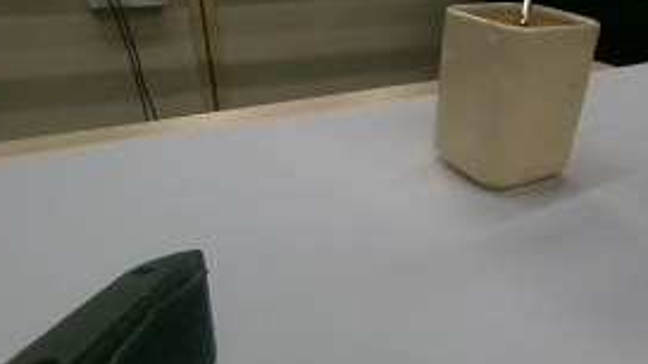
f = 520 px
How wide is the cup near (513, 94), for grasping purposes? Report lengths in centimetres. Answer: approximately 9.7 centimetres
Please identify which of the brush handle near (527, 5) and the cup near (513, 94) is nearest the camera. Answer: the cup
